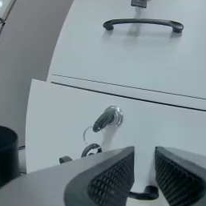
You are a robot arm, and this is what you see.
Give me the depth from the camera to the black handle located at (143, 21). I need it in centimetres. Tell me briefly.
12.7 centimetres.
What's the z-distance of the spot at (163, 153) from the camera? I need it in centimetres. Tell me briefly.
It's about 9.3 centimetres away.
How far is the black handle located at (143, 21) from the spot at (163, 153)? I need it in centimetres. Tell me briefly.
Close to 15.3 centimetres.
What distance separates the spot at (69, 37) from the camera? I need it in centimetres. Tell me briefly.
Estimated at 20.9 centimetres.
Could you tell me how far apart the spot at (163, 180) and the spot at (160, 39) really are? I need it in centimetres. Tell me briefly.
Close to 16.4 centimetres.
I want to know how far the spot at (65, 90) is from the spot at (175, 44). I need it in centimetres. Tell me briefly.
Around 18.0 centimetres.
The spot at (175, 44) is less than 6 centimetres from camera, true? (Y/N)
N
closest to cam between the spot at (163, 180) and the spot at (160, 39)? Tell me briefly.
the spot at (163, 180)
